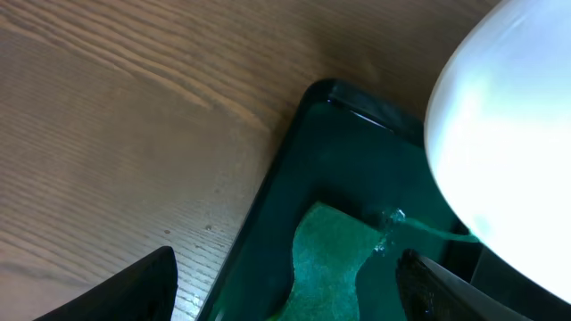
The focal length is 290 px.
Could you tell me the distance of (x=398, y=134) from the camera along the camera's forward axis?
0.901ft

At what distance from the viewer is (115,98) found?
263 mm

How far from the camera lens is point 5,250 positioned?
0.795 feet

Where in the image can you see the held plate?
(504, 134)

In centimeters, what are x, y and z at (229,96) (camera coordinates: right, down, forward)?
(-5.5, -6.0, 27.2)

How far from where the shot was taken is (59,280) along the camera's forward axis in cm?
24.3

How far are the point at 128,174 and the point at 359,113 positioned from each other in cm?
21.7

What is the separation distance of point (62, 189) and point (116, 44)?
14.1 cm

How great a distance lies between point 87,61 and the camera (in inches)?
10.44

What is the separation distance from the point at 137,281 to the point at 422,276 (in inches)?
2.94

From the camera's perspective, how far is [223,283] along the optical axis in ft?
0.82

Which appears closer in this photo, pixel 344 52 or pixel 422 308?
pixel 422 308

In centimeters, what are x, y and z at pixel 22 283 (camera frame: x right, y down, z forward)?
(-22.2, 10.3, 24.1)

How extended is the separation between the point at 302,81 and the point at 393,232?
166mm

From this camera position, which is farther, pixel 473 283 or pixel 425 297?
pixel 473 283

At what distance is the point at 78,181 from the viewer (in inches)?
9.96

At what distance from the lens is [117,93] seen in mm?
264
